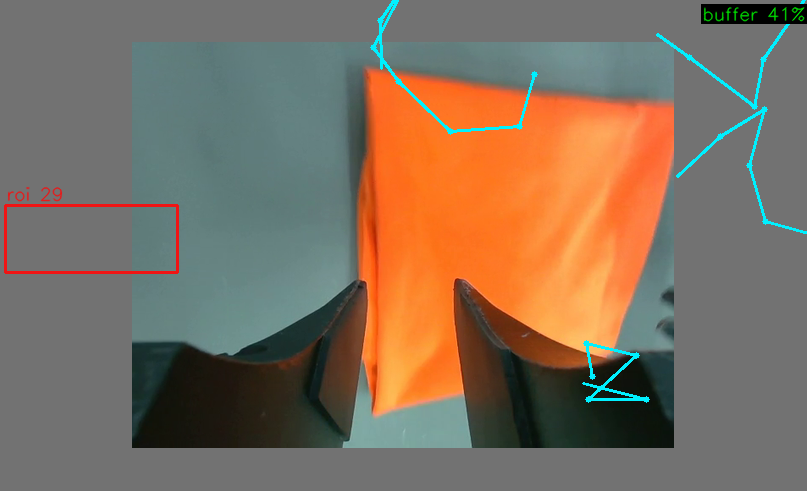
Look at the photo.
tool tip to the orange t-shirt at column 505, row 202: 9.5 cm.
